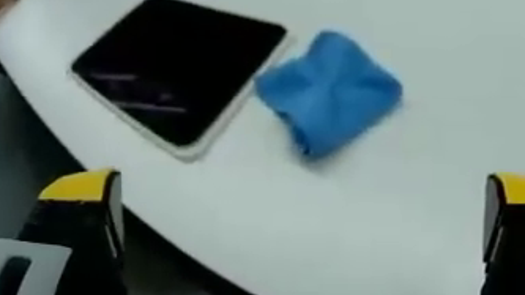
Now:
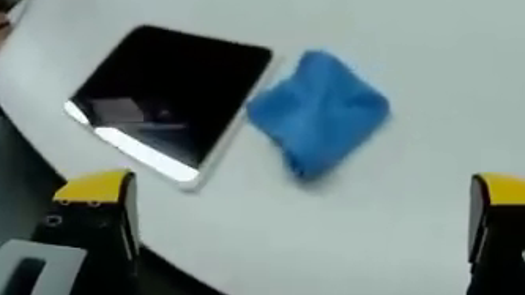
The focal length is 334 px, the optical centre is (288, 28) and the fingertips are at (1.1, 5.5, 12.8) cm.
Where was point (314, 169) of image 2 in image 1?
[321, 149]
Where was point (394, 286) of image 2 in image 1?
[397, 280]
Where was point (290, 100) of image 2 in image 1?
[301, 79]
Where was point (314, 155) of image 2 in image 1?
[322, 134]
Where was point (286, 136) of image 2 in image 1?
[293, 112]
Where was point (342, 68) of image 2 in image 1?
[357, 50]
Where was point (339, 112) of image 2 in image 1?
[351, 94]
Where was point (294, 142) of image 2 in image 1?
[301, 119]
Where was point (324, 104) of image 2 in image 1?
[335, 86]
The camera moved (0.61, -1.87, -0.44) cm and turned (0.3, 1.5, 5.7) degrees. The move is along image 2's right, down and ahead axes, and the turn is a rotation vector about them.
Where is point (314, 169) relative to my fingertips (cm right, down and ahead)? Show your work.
Same point in image 1: (321, 149)
Lens distortion: too large to triangulate
Estimated depth ≈ 21.1 cm
Right of the camera ≈ 1.8 cm
Down from the camera ≈ 9.6 cm
Offset = (right, down, depth) − fingertips = (1.8, 9.6, 21.1) − (1.1, 5.5, 12.8) = (0.7, 4.1, 8.3) cm
Between the fingers? no
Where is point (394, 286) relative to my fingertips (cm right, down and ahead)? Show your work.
Same point in image 1: (397, 280)
Lens distortion: too large to triangulate
Estimated depth ≈ 15.1 cm
Right of the camera ≈ 6.5 cm
Down from the camera ≈ 15.8 cm
Offset = (right, down, depth) − fingertips = (6.5, 15.8, 15.1) − (1.1, 5.5, 12.8) = (5.4, 10.3, 2.3) cm
Between the fingers? no
